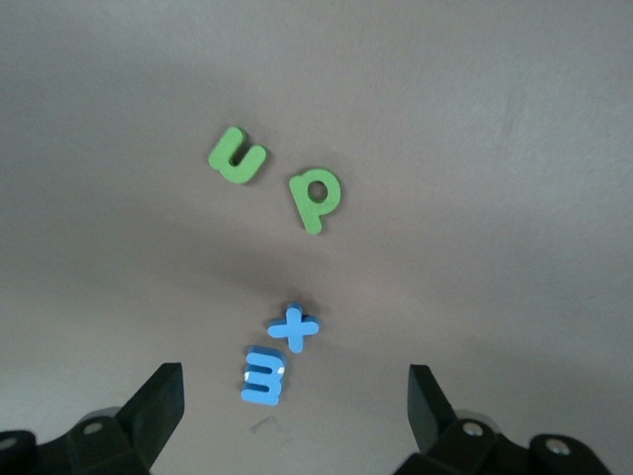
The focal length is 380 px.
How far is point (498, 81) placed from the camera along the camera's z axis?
0.607 feet

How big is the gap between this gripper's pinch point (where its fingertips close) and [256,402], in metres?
0.10

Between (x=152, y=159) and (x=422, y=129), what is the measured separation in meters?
0.14

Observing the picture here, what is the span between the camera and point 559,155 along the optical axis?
0.638 feet

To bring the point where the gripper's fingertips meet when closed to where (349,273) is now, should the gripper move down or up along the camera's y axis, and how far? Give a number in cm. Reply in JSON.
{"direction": "up", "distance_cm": 4.4}

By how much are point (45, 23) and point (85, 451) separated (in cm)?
19.5

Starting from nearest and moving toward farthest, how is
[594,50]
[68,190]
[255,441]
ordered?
[594,50]
[68,190]
[255,441]

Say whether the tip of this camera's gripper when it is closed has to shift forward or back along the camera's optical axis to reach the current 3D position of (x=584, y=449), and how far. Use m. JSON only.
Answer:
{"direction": "back", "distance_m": 0.069}

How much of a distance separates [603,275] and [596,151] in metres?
0.07

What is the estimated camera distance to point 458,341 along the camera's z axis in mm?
230

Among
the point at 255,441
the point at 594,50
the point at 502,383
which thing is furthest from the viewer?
the point at 255,441

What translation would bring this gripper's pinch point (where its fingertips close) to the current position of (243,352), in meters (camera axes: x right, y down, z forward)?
(-0.037, 0.007, 0.073)

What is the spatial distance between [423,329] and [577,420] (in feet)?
0.40

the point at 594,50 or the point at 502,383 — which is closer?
the point at 594,50

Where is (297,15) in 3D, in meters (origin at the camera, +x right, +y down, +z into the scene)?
(-0.011, -0.106, 0.179)

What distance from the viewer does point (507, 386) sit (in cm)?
23.8

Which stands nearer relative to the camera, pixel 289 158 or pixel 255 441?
pixel 289 158

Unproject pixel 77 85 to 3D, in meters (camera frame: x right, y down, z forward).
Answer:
(-0.122, -0.079, 0.191)

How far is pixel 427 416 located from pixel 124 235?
0.598 feet

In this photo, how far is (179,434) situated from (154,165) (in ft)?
0.59

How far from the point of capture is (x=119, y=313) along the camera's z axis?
0.23 m

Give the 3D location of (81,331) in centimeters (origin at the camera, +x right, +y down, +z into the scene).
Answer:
(-14.8, 5.5, 23.6)

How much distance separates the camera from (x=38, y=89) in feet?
0.63

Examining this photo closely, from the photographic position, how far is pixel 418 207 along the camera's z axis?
205 mm

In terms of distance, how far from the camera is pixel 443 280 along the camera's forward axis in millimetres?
218

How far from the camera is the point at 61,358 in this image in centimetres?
24.3
